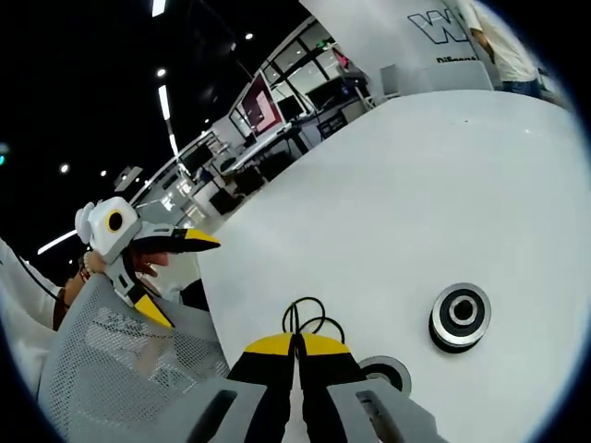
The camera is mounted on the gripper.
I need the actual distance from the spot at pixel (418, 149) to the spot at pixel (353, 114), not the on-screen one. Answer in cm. ~215.5 centimetres.
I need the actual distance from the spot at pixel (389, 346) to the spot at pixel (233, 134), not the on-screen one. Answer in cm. ~548.0 centimetres.
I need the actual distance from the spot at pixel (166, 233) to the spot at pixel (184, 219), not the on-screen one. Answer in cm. ~507.0 centimetres.
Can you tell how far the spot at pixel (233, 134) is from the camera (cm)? ~446.1 centimetres.
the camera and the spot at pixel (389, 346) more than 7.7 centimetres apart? Yes.
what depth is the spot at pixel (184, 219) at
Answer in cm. ~444.1 centimetres.
